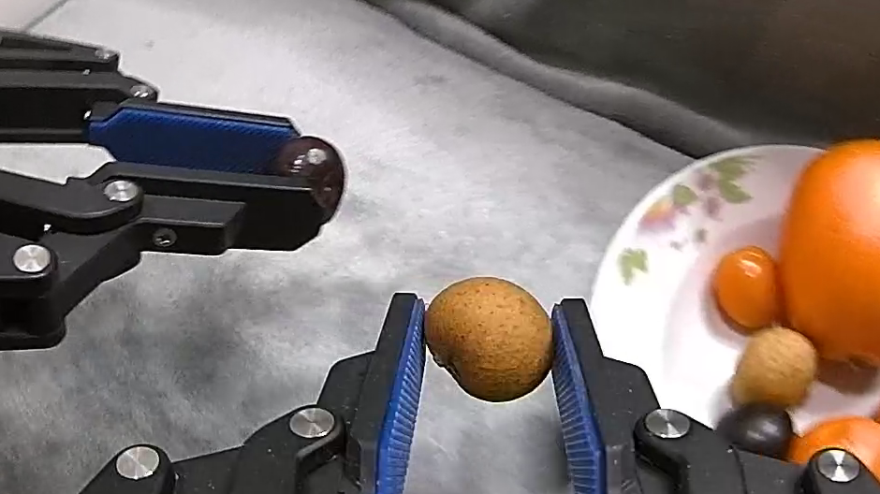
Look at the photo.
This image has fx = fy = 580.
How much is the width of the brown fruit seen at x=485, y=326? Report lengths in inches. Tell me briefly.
Somewhere near 1.1 inches.
